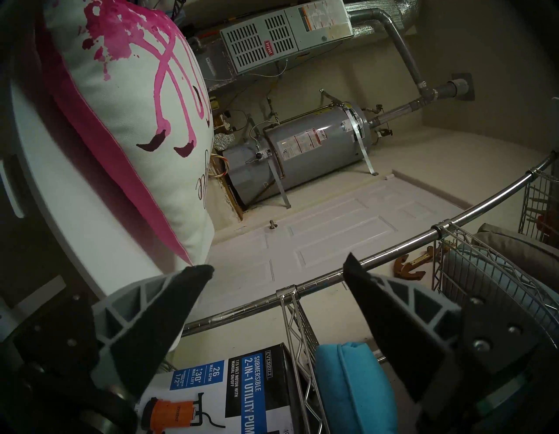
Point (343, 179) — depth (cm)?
approximately 203.6 cm
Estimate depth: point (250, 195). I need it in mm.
approximately 2070 mm
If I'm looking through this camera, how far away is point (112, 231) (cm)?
approximately 27.8 cm
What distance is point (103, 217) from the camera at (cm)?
approximately 26.7 cm
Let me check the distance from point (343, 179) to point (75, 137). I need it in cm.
approximately 203.3 cm
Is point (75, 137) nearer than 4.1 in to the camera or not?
nope
